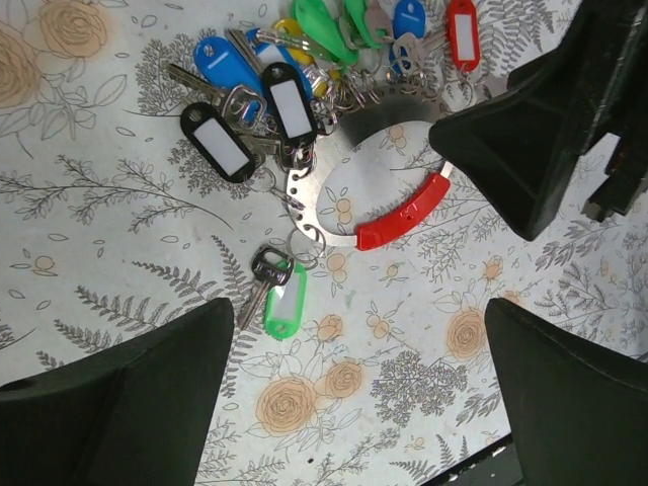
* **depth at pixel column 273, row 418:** 285 millimetres.
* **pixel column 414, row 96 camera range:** 283 millimetres.
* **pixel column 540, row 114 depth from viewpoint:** 160 millimetres.
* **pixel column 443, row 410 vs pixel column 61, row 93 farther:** Pixel column 443, row 410.
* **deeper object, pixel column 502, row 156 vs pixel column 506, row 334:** Pixel column 502, row 156.
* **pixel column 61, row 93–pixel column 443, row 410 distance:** 321 millimetres.
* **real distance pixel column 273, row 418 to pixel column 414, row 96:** 230 millimetres.
